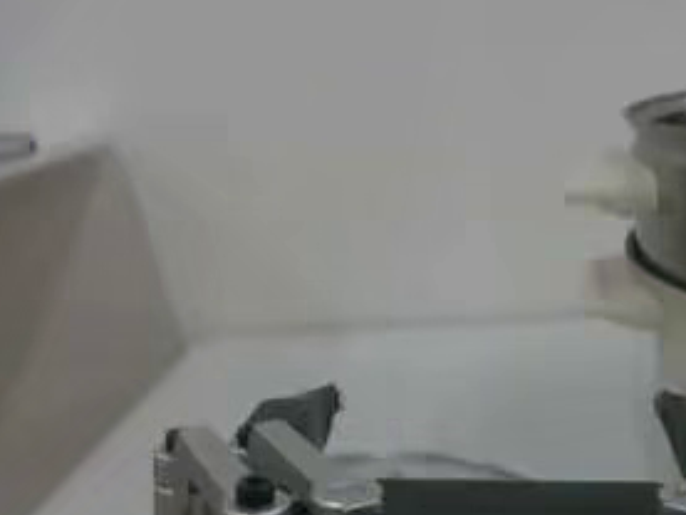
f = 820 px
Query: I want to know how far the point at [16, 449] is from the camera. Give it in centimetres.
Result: I'd say 89.6 cm.
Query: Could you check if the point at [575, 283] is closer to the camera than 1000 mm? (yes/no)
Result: yes
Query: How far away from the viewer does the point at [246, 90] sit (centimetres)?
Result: I'd estimate 74.8 cm.
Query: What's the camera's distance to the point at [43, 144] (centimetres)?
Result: It's 79.6 cm away.
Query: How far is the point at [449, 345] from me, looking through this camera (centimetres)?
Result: Somewhere near 71.1 cm.
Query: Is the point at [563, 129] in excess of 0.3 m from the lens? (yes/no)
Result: yes
